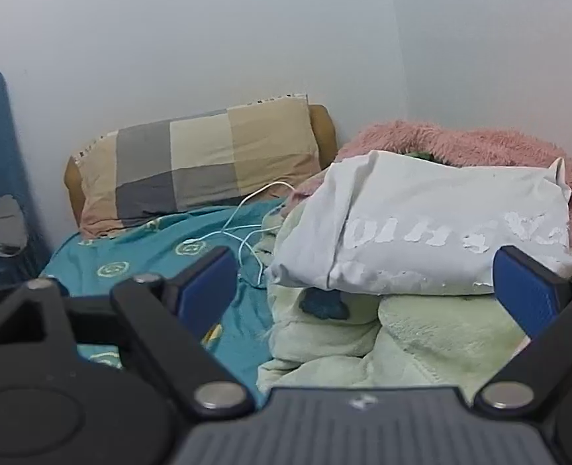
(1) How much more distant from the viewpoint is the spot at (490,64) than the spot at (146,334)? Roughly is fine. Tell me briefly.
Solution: The spot at (490,64) is farther by 82 cm.
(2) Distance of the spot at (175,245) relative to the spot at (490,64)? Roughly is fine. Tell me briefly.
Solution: I'd say 79 cm.
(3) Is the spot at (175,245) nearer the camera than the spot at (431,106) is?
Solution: Yes
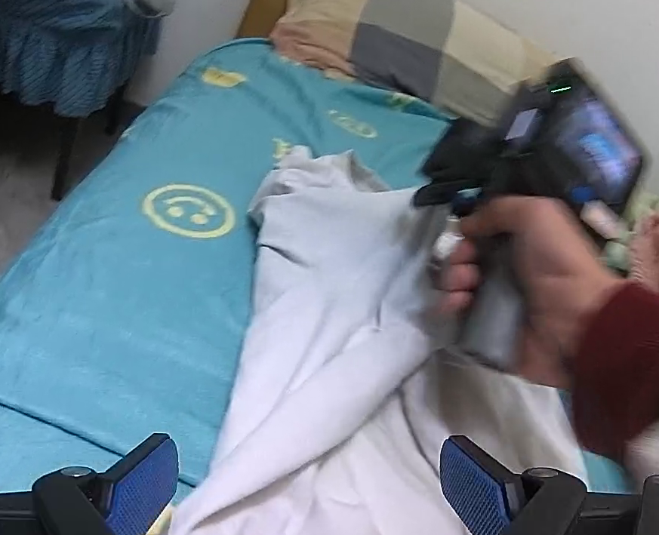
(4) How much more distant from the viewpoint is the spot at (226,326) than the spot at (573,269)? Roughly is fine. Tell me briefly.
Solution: The spot at (226,326) is farther by 5 cm.
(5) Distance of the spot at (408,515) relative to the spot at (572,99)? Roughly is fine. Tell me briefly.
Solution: I'd say 28 cm.
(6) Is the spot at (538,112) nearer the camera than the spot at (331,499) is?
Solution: No
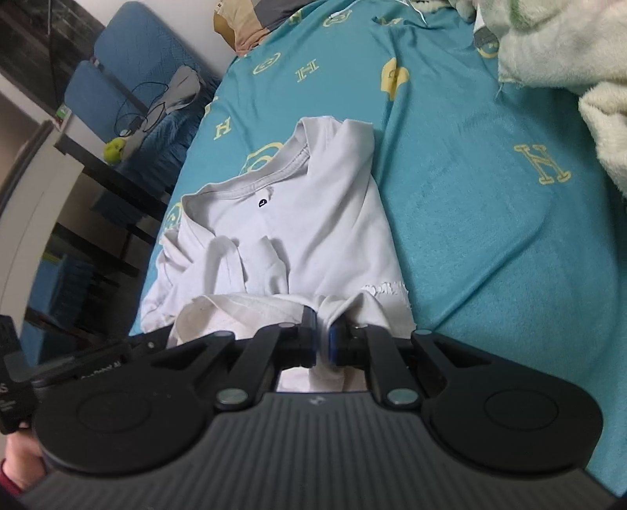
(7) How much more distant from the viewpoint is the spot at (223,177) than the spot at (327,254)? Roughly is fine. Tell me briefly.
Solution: The spot at (223,177) is farther by 20 cm.
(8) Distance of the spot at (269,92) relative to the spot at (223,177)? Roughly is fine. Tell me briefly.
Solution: I'd say 18 cm.
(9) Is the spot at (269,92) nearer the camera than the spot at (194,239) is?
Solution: No
